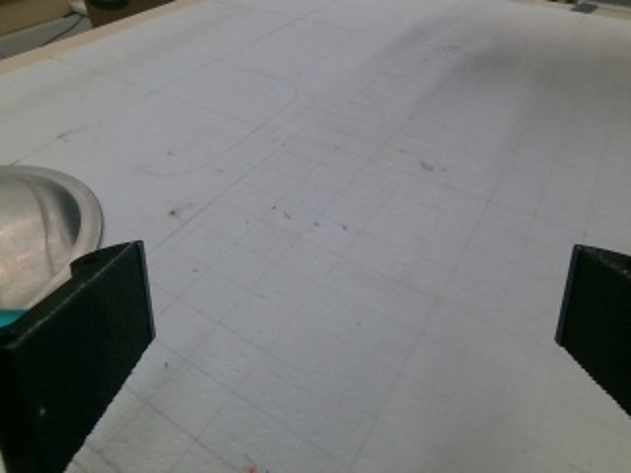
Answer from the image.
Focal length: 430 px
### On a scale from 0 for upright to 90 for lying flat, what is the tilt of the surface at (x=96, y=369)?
7°

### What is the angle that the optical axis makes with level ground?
42°

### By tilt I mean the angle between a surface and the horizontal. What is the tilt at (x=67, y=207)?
7°

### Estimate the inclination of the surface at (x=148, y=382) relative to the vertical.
90°

